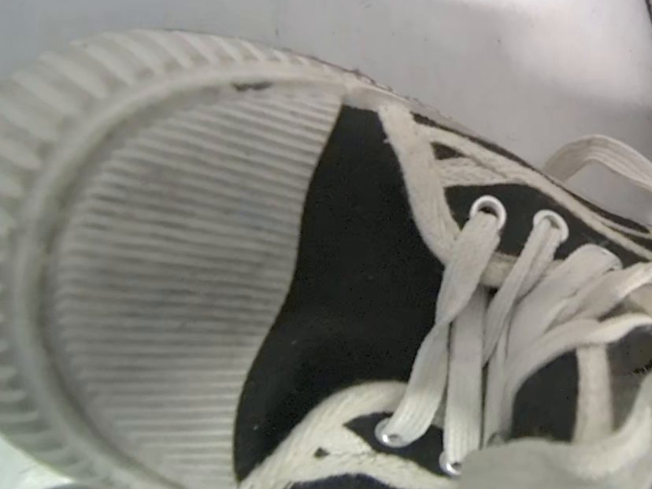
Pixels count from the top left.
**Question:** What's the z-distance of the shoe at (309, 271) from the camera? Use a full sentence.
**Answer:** From the viewpoint of this photo, the shoe at (309, 271) is 112 millimetres away.

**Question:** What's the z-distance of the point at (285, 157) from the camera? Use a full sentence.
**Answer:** From the viewpoint of this photo, the point at (285, 157) is 106 millimetres away.

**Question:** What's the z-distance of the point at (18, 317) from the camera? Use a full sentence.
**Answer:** From the viewpoint of this photo, the point at (18, 317) is 101 millimetres away.

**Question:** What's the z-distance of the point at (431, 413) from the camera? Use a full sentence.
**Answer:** From the viewpoint of this photo, the point at (431, 413) is 99 millimetres away.

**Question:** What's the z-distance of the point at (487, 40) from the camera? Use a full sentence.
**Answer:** From the viewpoint of this photo, the point at (487, 40) is 157 millimetres away.

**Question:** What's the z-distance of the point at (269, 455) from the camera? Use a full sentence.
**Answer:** From the viewpoint of this photo, the point at (269, 455) is 118 millimetres away.

